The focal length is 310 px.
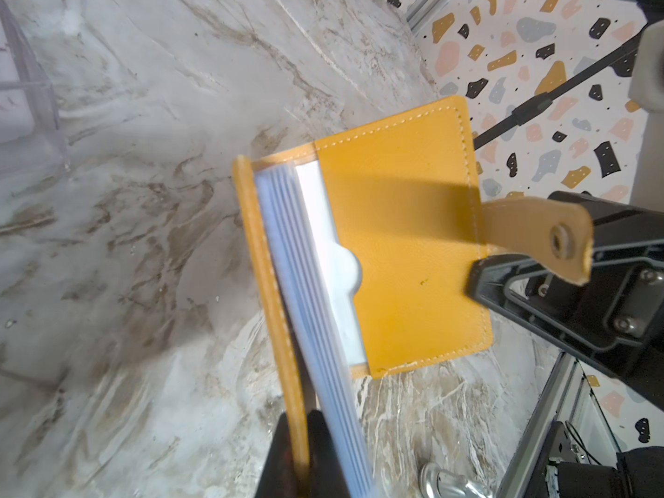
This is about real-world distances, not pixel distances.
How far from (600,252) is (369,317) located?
0.09m

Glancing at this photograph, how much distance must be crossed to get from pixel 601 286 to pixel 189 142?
255 mm

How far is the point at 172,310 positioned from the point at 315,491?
150 millimetres

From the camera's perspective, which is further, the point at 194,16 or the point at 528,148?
the point at 528,148

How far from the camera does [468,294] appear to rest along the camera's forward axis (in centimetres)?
14.4

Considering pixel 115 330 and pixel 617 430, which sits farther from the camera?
pixel 617 430

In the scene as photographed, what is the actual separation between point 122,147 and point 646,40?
0.27 metres

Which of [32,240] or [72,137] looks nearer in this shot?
[32,240]

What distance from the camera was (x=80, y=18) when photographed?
0.20 metres

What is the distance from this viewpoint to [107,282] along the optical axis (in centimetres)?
16.4

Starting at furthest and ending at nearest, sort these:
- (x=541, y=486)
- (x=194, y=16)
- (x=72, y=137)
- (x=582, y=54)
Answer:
(x=582, y=54), (x=541, y=486), (x=194, y=16), (x=72, y=137)

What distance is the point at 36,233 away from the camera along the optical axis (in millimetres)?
149

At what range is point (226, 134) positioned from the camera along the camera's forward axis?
257 millimetres

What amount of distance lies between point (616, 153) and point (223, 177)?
0.67m

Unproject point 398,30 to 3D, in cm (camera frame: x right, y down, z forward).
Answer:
(12.4, -39.3, 63.0)

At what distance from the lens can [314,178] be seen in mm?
127

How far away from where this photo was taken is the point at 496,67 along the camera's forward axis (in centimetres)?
66.6

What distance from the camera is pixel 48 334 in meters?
0.14

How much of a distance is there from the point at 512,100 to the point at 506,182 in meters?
0.15

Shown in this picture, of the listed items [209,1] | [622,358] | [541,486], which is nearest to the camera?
[622,358]

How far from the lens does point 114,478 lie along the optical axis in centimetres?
13.9

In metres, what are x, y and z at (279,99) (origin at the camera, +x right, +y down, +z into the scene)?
(-0.055, -0.141, 0.319)

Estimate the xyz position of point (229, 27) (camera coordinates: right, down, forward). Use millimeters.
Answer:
(-102, -204, 304)
